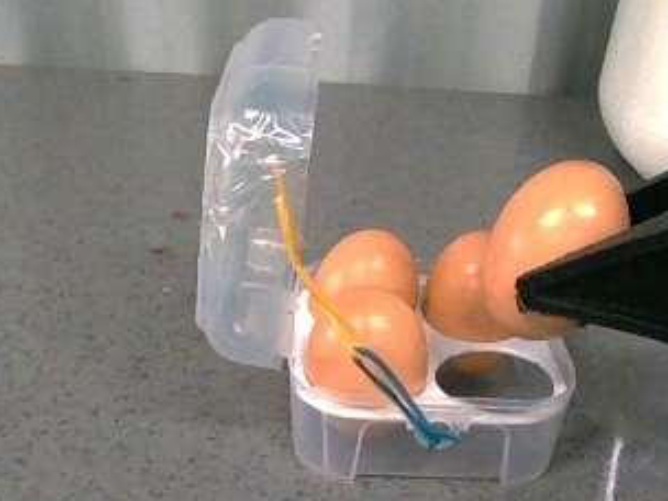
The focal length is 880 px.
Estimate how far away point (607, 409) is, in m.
0.349
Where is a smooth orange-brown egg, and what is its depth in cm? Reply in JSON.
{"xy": [370, 255], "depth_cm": 32.3}
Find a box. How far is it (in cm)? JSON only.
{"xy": [506, 409], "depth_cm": 28.9}
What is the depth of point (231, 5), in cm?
70.6
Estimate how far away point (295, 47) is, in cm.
25.8
